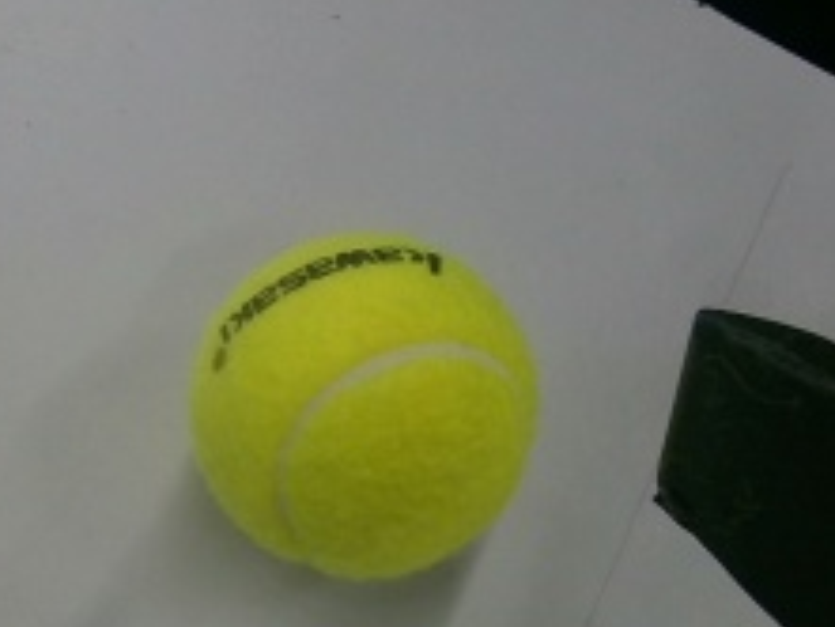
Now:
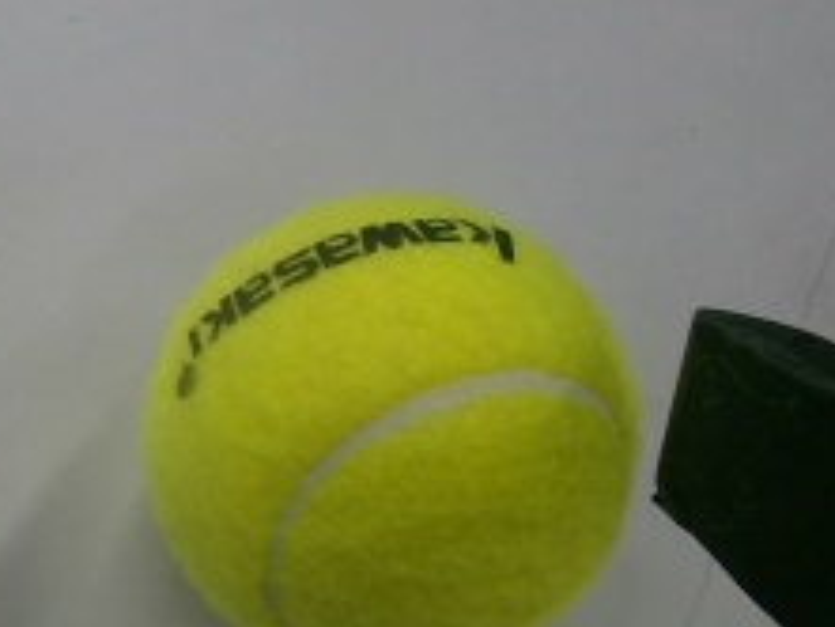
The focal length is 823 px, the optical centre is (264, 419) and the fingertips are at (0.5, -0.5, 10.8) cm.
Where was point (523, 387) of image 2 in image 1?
[443, 352]
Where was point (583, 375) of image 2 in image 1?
[487, 347]
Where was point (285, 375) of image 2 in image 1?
[285, 349]
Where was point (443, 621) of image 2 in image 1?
[396, 513]
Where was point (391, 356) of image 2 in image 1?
[354, 333]
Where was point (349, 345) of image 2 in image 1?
[327, 328]
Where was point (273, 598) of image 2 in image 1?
[280, 502]
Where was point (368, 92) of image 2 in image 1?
[353, 160]
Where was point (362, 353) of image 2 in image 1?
[335, 332]
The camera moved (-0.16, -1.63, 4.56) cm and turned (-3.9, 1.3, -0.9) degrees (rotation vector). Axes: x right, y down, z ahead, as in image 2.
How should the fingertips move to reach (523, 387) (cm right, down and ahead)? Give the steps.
Same point in image 1: (443, 352)
Lens distortion: small
Without the rotation = (443, 352) rotated by (3.9, -1.3, 0.9) degrees = (426, 298)
Disparity in x = 426 - 523 = -97 px
Pixels from centre = 426 - 264 = 162 px
Depth = (focal length * move right - pixels from centre * move ahead) / disparity = (823 * (-0.16) - 162 * 4.56) / (-97) = (-131.68 - 738.72) / (-97) = -870.4 / (-97) = 9.0 cm
Right of the camera = (x - centre x) * depth / focal length = (523 - 264) * 9.0 / 823 = 2.8 cm
Down from the camera = (y - centre y) * depth / focal length = (387 - 419) * 9.0 / 823 = -0.3 cm
From the fingertips = (right, down, depth) - fingertips = (2.8, -0.3, 9.0) - (0.5, -0.5, 10.8) = (2.3, 0.2, -1.8) cm
Between the fingers? maybe
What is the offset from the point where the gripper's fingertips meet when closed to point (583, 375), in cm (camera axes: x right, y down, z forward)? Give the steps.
Same point in image 1: (487, 347)
Lens distortion: small
Without the rotation = (487, 347) rotated by (3.9, -1.3, 0.9) degrees = (470, 294)
Disparity in x = 470 - 583 = -113 px
Pixels from centre = 470 - 264 = 206 px
Depth = (focal length * move right - pixels from centre * move ahead) / disparity = (823 * (-0.16) - 206 * 4.56) / (-113) = (-131.68 - 939.36) / (-113) = -1071.04 / (-113) = 9.5 cm
Right of the camera = (x - centre x) * depth / focal length = (583 - 264) * 9.5 / 823 = 3.7 cm
Down from the camera = (y - centre y) * depth / focal length = (375 - 419) * 9.5 / 823 = -0.5 cm
From the fingertips = (right, down, depth) - fingertips = (3.7, -0.5, 9.5) - (0.5, -0.5, 10.8) = (3.2, 0.0, -1.3) cm
Between the fingers? maybe
